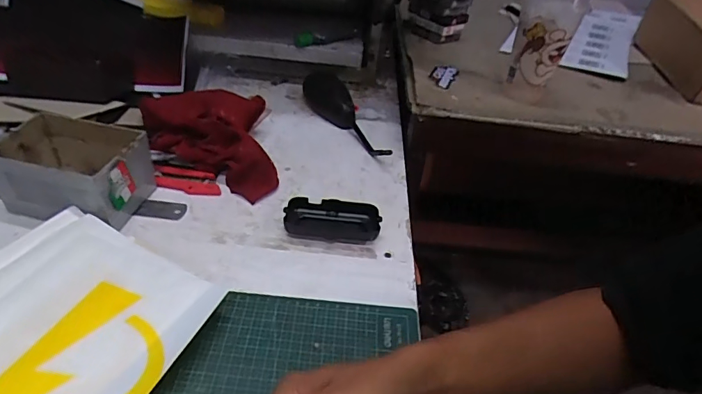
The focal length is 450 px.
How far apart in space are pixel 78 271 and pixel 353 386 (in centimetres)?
30.0

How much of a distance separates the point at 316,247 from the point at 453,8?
554 mm

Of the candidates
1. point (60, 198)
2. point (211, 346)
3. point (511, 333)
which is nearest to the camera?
point (511, 333)

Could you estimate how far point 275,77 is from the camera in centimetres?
94.6

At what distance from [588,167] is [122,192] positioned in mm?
666

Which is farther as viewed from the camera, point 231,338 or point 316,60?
point 316,60

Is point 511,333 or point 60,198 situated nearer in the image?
point 511,333

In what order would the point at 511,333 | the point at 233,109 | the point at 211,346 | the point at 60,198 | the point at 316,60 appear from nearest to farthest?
the point at 511,333
the point at 211,346
the point at 60,198
the point at 233,109
the point at 316,60

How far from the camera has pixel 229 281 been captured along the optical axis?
18.90 inches

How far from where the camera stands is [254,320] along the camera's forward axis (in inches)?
17.37

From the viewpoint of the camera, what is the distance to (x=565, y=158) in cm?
68.3

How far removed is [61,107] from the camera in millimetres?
719

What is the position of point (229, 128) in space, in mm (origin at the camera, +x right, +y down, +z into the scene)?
(-167, -94, 619)

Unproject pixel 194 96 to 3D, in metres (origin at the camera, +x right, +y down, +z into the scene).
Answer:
(-0.242, -0.155, 0.690)

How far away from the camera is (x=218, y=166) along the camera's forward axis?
608 millimetres

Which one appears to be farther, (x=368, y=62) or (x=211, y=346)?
(x=368, y=62)

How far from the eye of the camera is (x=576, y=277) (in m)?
1.60

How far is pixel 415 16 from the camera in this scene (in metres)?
0.96

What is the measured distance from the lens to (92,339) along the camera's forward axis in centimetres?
37.8

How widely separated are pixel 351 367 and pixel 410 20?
0.85 meters

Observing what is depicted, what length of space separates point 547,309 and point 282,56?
661 mm

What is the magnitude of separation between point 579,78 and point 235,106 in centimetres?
57.1

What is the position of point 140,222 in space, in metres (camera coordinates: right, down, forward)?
(-0.260, 0.032, 0.550)
